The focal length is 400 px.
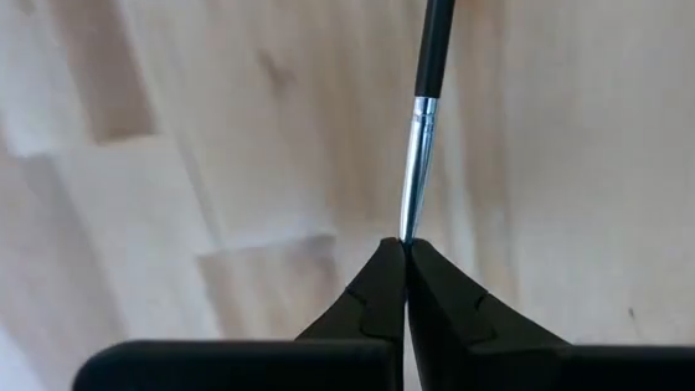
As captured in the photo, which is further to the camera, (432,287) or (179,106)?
(179,106)

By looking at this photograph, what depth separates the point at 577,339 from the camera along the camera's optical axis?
13.6 centimetres

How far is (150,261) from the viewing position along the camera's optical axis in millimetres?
133

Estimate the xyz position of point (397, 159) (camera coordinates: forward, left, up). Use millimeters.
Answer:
(122, -15, 11)

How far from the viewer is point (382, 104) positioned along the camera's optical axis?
11.7 cm

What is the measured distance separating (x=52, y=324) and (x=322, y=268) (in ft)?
0.31

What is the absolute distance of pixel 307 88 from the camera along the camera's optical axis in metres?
0.12

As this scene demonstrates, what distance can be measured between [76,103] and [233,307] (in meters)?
0.08

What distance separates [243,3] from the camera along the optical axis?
4.38 inches

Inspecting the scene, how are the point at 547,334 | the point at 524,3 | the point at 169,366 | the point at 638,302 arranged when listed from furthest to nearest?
1. the point at 638,302
2. the point at 524,3
3. the point at 547,334
4. the point at 169,366

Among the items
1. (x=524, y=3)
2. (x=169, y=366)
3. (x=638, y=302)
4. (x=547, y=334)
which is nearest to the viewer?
(x=169, y=366)

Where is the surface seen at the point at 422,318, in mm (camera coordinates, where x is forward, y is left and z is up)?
(81, -15, -25)

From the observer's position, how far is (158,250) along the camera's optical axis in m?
0.13

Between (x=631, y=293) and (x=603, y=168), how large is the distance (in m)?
0.05

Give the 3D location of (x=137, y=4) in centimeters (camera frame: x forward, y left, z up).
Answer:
(11.2, 5.8, 5.2)

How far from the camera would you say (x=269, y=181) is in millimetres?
125

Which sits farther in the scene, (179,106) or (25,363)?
(25,363)

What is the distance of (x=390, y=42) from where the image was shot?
0.370ft

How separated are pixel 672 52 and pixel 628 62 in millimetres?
13

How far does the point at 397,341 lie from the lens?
0.201 feet

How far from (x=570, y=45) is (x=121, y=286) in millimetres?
158

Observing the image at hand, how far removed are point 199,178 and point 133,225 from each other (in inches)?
1.06

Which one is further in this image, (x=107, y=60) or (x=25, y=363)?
(x=25, y=363)
